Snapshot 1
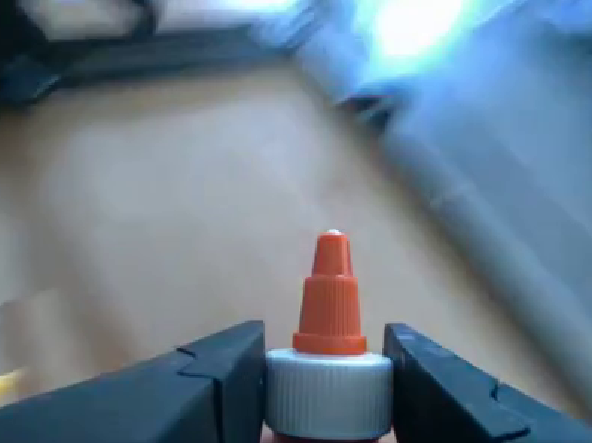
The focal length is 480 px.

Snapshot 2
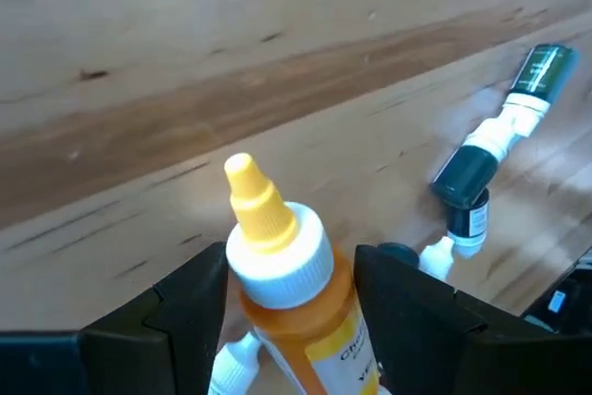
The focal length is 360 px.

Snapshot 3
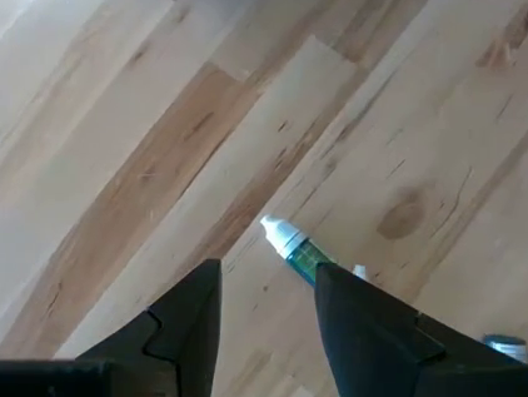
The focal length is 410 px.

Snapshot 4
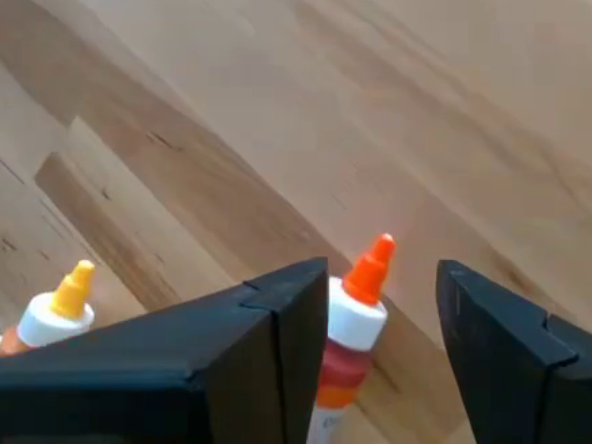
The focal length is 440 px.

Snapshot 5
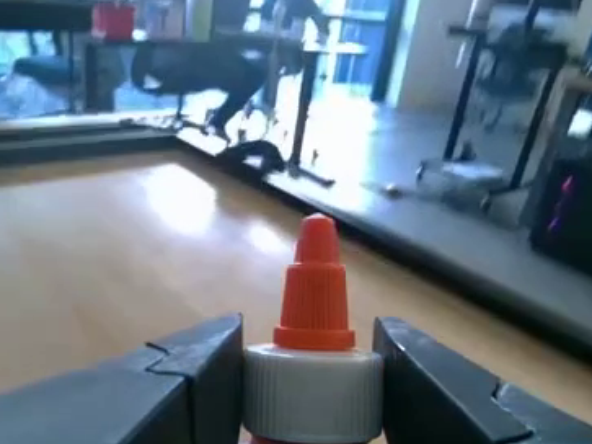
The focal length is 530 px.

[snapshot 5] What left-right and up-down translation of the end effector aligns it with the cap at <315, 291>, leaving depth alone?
Left 0.1 centimetres, up 1.3 centimetres.
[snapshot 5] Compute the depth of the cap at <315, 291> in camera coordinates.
9.9 centimetres.
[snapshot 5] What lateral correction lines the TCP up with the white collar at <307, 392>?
Left 0.3 centimetres.
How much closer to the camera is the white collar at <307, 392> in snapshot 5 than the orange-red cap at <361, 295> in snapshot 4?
7.6 centimetres.
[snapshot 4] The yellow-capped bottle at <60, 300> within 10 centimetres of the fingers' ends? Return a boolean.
False
